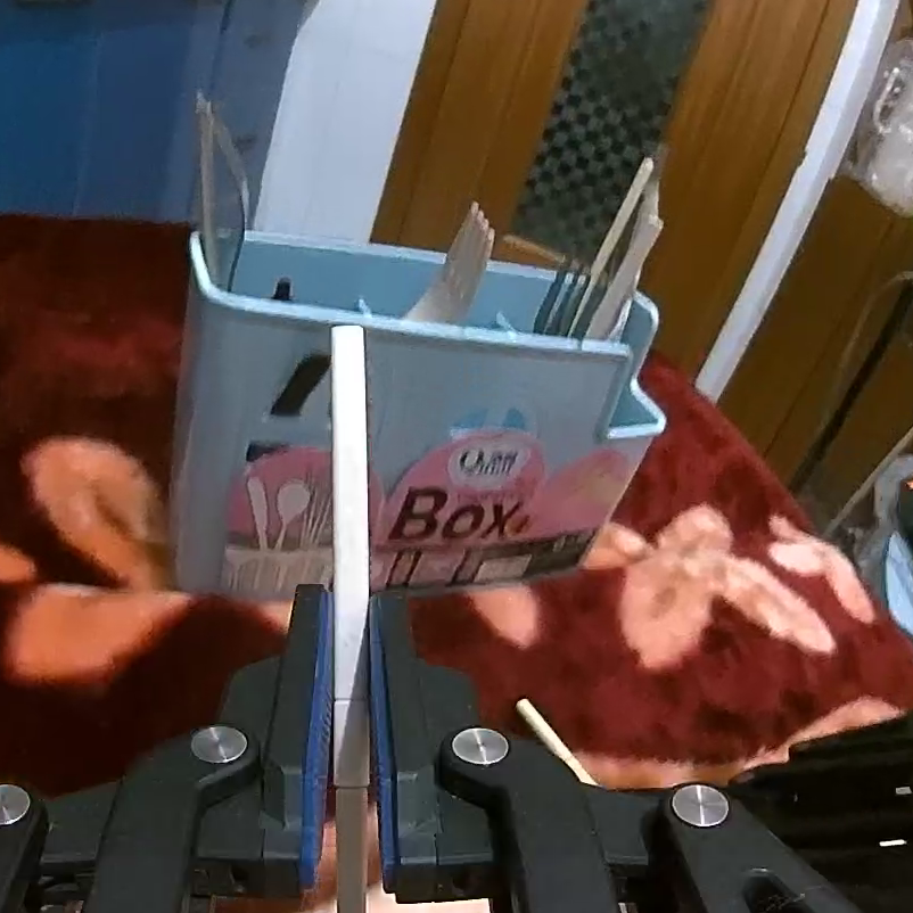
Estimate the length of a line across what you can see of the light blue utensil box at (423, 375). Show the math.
True span ≈ 12.8 cm
Edge pixels: (406, 589), (433, 253)
Span in pixels = √((433 - 406)² + (589 - 253)²) = 337 px
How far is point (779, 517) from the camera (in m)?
0.40
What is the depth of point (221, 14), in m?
1.07
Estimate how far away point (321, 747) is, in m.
0.08
